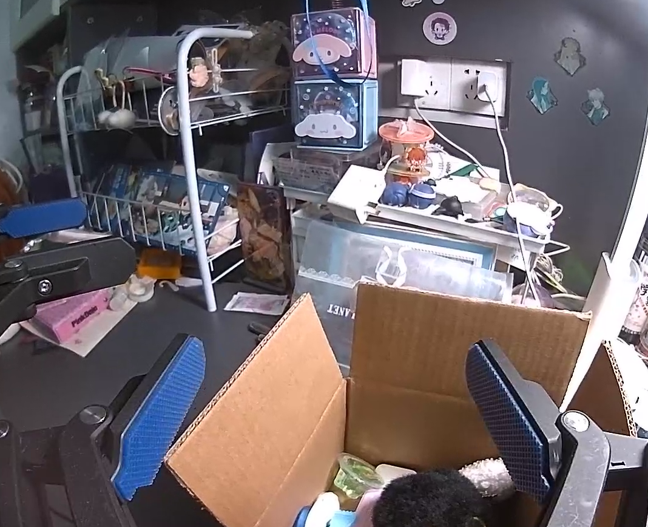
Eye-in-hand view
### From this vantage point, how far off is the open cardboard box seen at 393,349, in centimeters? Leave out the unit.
22.8

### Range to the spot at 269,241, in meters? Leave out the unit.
0.524

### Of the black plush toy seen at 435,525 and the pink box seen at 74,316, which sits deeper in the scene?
pink box

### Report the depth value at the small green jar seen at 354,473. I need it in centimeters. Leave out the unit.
24.5

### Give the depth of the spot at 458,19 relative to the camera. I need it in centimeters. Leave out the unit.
41.6

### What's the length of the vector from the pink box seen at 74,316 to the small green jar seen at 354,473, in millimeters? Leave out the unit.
421

